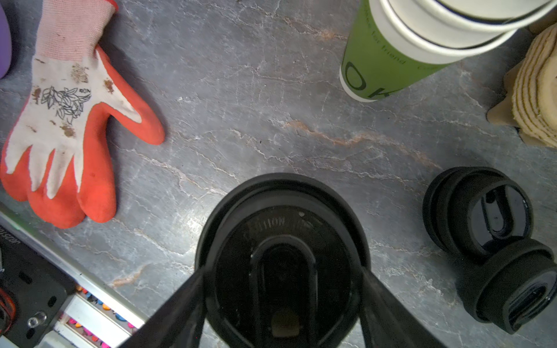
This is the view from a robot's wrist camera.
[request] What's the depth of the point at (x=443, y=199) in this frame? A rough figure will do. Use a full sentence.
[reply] From where the picture was taken, the point at (x=443, y=199) is about 188 mm away.
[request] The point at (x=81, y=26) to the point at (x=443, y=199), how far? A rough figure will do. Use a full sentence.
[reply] The point at (x=81, y=26) and the point at (x=443, y=199) are 385 mm apart.
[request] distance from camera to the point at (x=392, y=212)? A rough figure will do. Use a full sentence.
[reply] The point at (x=392, y=212) appears at a camera distance of 209 mm.
